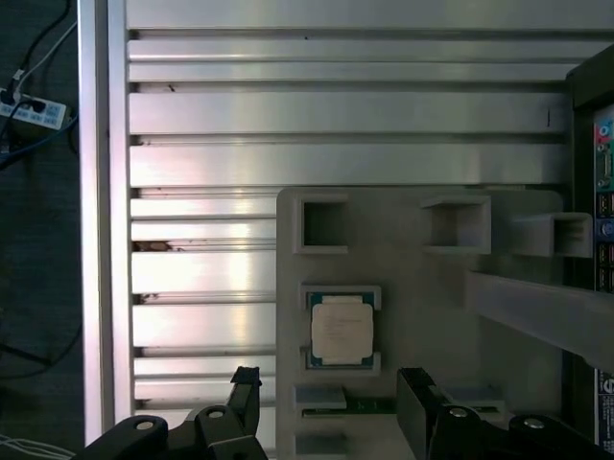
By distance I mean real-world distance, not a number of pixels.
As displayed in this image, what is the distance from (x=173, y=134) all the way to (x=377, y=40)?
0.562 ft

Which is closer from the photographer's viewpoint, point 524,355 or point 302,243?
point 302,243

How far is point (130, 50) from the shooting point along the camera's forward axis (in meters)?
0.281

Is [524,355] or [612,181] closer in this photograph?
[612,181]

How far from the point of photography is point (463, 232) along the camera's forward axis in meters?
0.272

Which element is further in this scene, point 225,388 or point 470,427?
point 225,388

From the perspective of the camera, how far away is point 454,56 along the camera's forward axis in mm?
289

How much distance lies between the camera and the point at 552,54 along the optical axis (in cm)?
29.1

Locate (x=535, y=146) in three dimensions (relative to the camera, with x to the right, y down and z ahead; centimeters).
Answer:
(17.7, -6.8, 29.1)

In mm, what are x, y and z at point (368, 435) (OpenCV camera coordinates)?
(47, 151, 283)

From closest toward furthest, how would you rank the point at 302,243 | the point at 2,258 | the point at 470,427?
the point at 470,427 < the point at 302,243 < the point at 2,258

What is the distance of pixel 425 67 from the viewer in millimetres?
289

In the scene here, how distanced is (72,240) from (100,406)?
98.4 centimetres

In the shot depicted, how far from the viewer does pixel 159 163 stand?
0.283 meters

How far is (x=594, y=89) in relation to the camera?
25.5 cm

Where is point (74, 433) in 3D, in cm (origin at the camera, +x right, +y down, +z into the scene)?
(-69.2, 59.3, 111.5)

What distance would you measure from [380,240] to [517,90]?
0.523 ft

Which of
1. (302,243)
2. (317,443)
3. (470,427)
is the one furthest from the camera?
(317,443)

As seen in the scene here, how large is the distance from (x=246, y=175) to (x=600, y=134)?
25.7 centimetres

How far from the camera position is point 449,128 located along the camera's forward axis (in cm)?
28.9

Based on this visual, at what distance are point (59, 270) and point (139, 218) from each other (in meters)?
1.020

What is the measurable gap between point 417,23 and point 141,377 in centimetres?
34.2

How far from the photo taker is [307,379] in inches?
11.00
